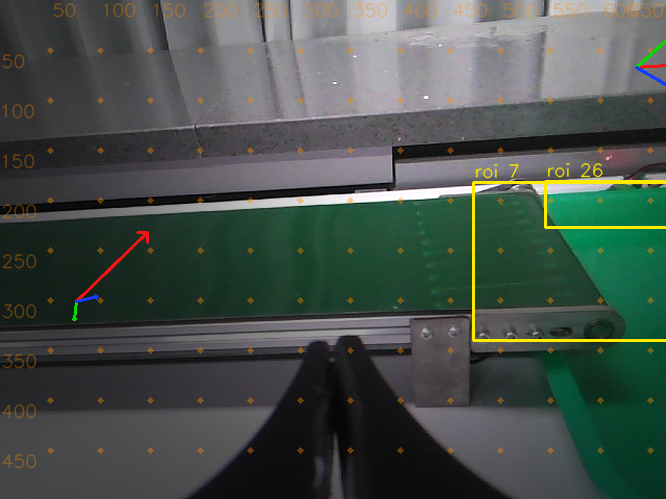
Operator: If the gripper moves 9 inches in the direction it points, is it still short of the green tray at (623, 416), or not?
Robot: no
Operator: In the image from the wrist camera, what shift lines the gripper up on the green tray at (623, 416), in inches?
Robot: 6.7 right / 5.3 down
